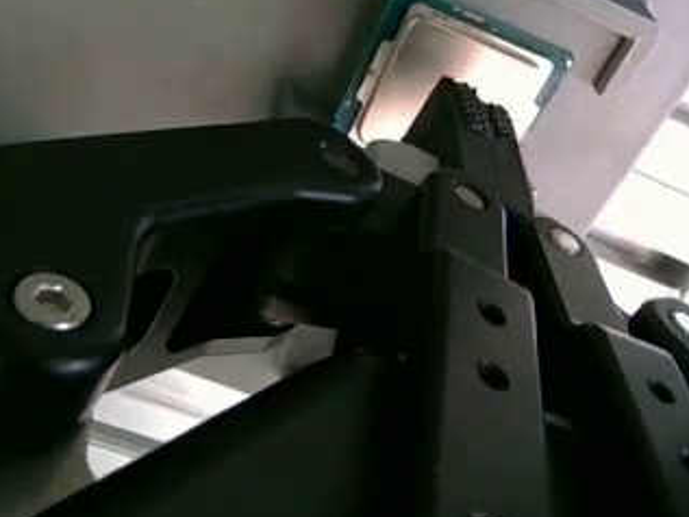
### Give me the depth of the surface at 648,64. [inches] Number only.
6.7

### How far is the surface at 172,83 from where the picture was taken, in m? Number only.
0.182

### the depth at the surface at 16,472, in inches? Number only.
2.9

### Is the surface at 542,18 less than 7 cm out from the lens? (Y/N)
N

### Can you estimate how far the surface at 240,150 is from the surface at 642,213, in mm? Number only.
126

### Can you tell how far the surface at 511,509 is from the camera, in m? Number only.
0.070

